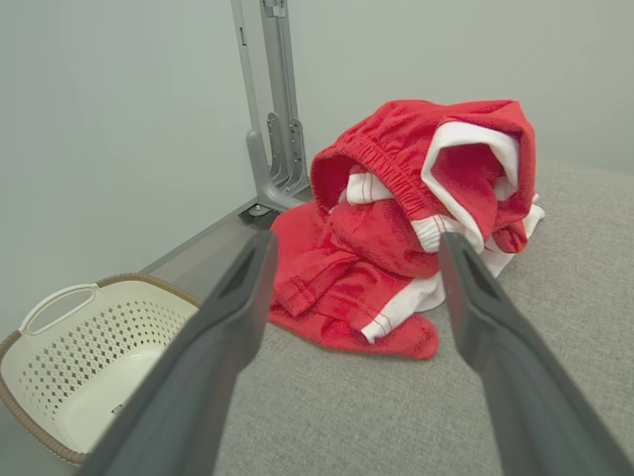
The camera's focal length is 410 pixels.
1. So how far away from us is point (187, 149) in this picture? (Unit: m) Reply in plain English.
The camera sees point (187, 149) at a depth of 0.811 m.
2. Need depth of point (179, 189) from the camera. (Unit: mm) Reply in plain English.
Measured from the camera, point (179, 189) is 822 mm away.
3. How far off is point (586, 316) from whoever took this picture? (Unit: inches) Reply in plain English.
The estimated depth of point (586, 316) from the camera is 10.4 in.
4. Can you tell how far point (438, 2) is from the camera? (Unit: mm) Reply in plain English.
Point (438, 2) has a depth from the camera of 704 mm.
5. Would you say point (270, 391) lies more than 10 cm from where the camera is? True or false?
true
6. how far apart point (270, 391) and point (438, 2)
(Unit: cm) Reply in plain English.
A string stretched from point (270, 391) to point (438, 2) would measure 72.8 cm.
